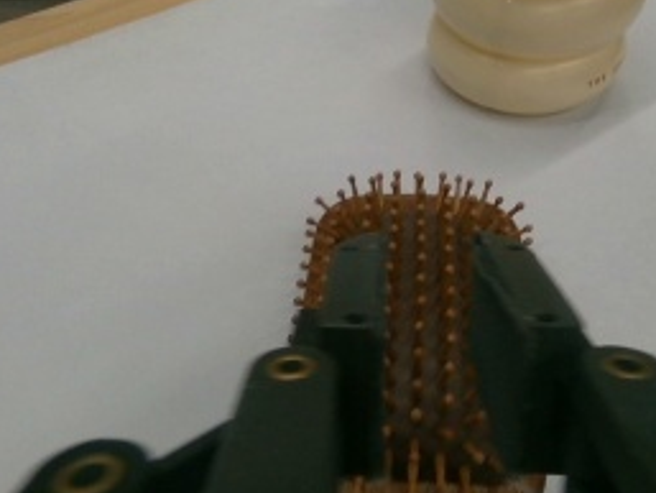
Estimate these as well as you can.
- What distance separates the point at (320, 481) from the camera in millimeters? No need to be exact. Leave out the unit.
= 55
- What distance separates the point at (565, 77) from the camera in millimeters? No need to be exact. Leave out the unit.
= 257
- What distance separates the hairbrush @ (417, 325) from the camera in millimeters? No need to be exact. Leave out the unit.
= 173
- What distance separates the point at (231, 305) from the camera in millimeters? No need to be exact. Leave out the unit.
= 228
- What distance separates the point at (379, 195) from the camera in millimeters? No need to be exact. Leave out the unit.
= 219
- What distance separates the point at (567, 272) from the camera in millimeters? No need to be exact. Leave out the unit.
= 221
